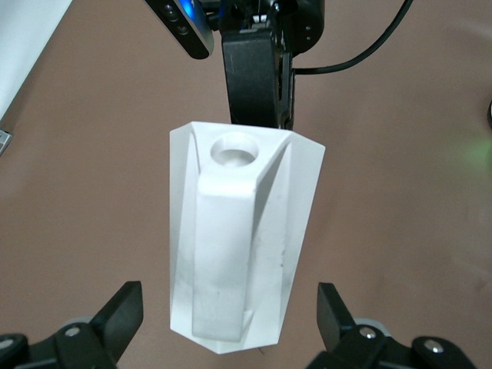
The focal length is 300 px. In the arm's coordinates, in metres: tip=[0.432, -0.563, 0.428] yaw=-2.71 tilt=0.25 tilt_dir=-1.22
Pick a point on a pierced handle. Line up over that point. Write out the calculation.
Pierced handle: at (234, 150)
Where the gripper would land: (229, 300)
Gap right in the picture: about 0.005 m
Gap up in the picture: about 0.078 m
Picture right, in the arm's axes = (cos(yaw), sin(yaw)) = (cos(-2.71), sin(-2.71)) = (-0.908, -0.418)
Picture up, in the arm's axes = (-sin(yaw), cos(yaw)) = (0.418, -0.908)
Move = gap right * picture right + gap up * picture up = 0.005 * (-0.908, -0.418) + 0.078 * (0.418, -0.908) = (0.028, -0.073) m
Goal = tip + move = (0.432, -0.563) + (0.028, -0.073) = (0.460, -0.636) m
Distance to move = sqrt(0.028^2 + (-0.073)^2) = 0.078 m
Already lined up (within 0.02 m)? 0.078 >= 0.02, so no
